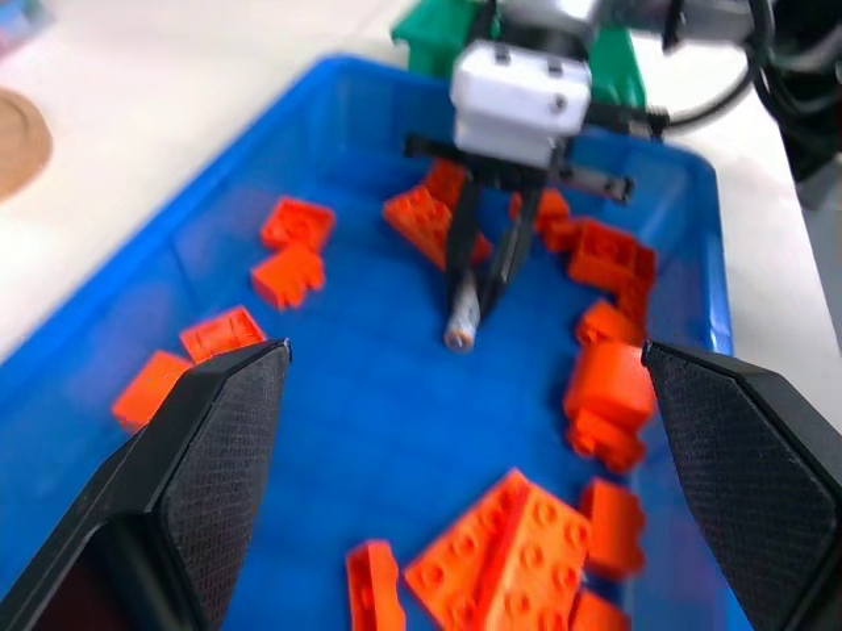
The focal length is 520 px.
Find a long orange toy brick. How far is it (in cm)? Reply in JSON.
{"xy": [372, 568], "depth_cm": 17.4}
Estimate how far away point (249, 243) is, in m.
0.27
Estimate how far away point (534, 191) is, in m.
0.25
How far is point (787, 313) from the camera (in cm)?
30.8
